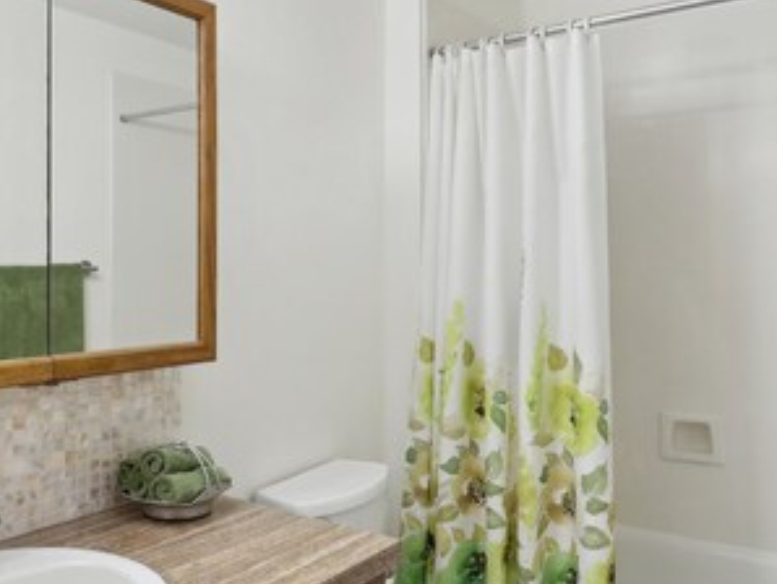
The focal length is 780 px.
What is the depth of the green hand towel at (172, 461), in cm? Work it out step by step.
Endpoints: (135, 463), (208, 454)
Actual size ≈ 15.6 cm
Size in pixels = √((208 - 135)² + (463 - 454)²) = 74 px
Depth = focal length · actual size / size in pixels = 780 · 15.6 / 74 = 164.4 cm
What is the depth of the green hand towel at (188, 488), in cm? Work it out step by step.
Endpoints: (146, 495), (231, 479)
Actual size ≈ 18.0 cm
Size in pixels = √((231 - 146)² + (495 - 479)²) = 86 px
Depth = focal length · actual size / size in pixels = 780 · 18.0 / 86 = 163.3 cm
